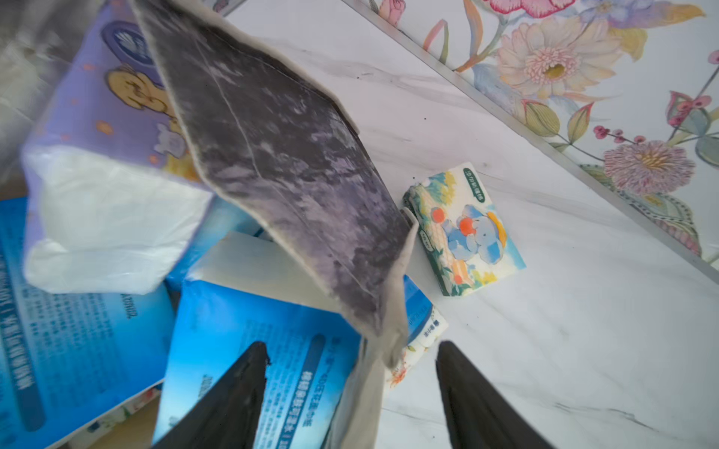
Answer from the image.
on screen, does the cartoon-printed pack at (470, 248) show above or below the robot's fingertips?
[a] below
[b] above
b
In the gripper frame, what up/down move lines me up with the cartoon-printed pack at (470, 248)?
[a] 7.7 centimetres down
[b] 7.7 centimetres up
a
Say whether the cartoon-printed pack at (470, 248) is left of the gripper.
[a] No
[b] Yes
a
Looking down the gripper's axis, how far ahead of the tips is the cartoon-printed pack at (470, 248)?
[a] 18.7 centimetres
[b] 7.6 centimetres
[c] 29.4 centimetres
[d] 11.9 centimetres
a
